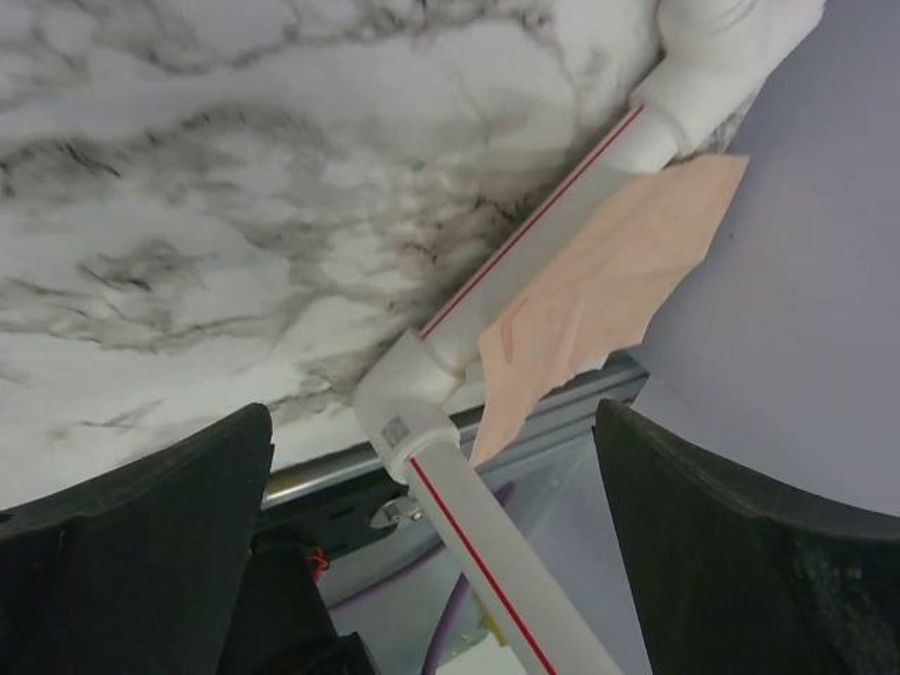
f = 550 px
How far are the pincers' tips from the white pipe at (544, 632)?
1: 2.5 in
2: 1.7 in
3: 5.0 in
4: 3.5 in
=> 4
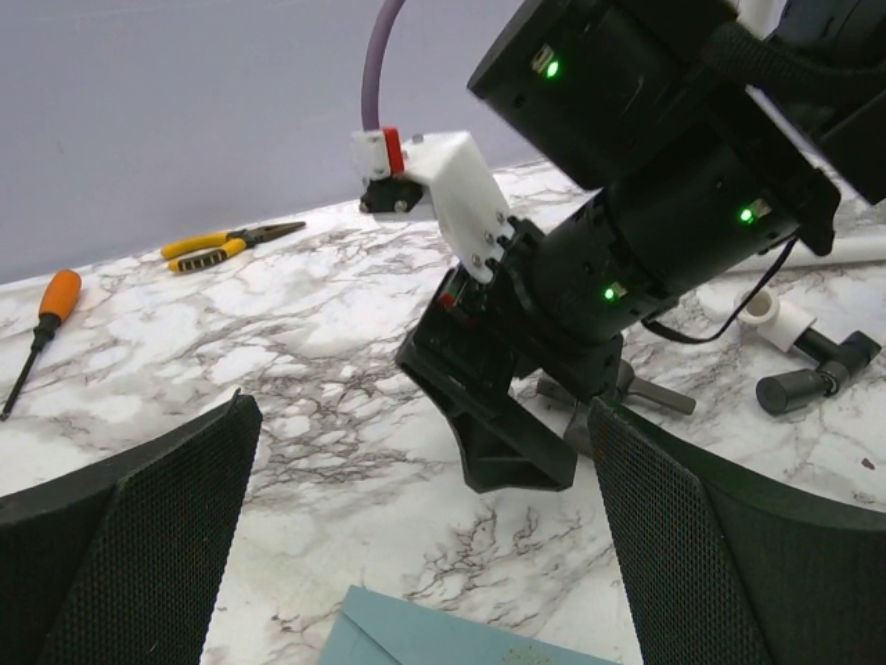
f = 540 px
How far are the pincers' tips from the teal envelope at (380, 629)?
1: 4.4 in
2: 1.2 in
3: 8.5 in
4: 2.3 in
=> 3
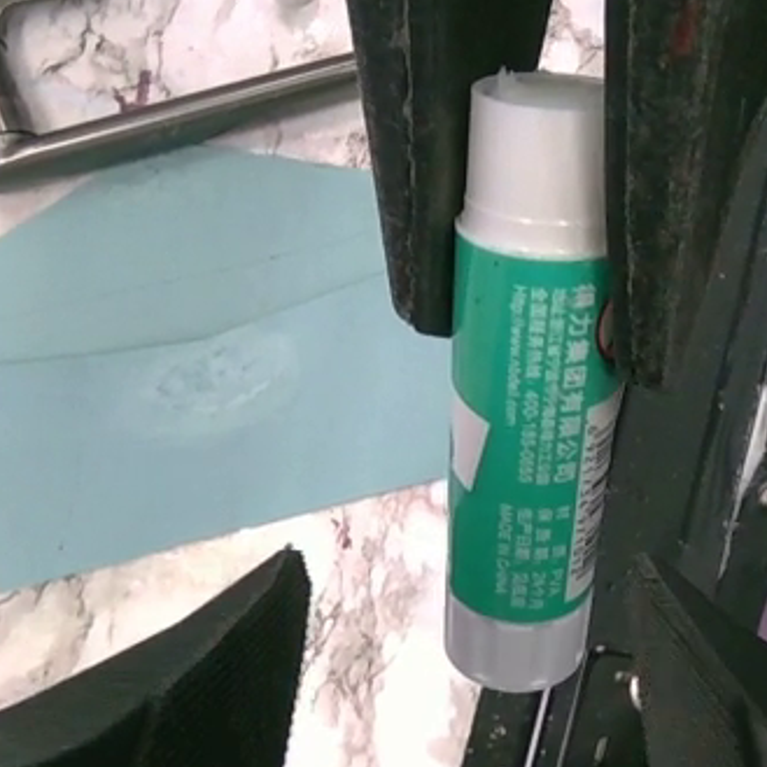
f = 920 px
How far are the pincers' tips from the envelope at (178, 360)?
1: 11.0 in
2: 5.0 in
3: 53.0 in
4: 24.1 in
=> 1
